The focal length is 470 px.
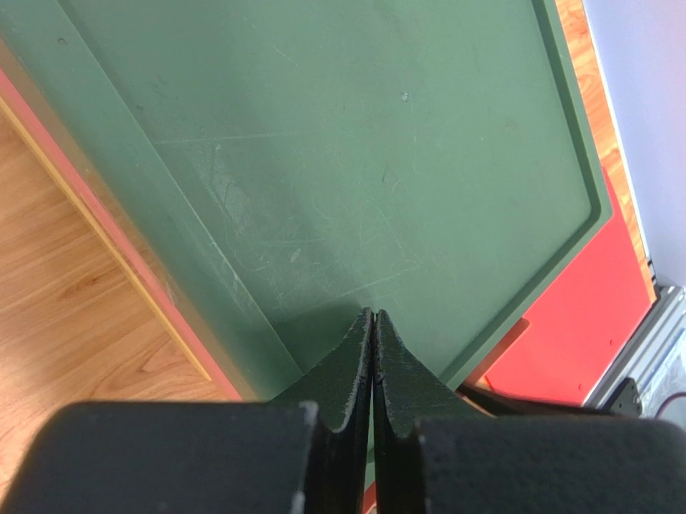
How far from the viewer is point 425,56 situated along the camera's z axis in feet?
0.573

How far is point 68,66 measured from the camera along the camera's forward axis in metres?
0.118

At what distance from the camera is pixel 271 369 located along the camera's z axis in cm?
14.9

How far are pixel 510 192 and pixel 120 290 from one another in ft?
0.823

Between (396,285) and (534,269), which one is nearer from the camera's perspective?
(396,285)

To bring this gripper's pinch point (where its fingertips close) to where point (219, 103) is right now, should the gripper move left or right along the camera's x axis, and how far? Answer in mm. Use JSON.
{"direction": "left", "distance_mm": 45}

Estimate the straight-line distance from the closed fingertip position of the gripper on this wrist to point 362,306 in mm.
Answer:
14

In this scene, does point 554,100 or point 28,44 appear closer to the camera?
point 28,44

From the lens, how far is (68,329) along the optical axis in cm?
29.8

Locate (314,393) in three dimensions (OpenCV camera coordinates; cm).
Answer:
(-0.5, 2.4, 8.2)

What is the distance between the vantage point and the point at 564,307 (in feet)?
1.813

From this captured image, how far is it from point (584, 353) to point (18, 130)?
0.611 meters

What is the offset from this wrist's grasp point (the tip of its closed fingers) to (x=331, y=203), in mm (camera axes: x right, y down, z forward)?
(-13, -38, 10)

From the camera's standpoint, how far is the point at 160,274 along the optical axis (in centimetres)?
14.0

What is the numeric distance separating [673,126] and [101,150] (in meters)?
0.715

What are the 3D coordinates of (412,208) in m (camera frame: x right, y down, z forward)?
(0.026, -0.018, 0.173)

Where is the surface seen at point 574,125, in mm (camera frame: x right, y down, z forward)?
(110, -62, 212)

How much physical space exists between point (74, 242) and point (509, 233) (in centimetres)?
25.9

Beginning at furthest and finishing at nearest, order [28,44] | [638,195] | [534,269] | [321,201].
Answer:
[638,195], [534,269], [321,201], [28,44]

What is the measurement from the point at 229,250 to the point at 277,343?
0.033m

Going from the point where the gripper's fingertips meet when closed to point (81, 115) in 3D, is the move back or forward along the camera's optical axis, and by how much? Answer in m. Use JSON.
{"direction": "back", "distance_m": 0.028}

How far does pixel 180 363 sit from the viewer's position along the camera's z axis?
0.333 m

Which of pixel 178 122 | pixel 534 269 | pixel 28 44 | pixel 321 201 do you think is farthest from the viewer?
pixel 534 269

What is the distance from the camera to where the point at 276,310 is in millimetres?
149

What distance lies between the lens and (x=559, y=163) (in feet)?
0.699
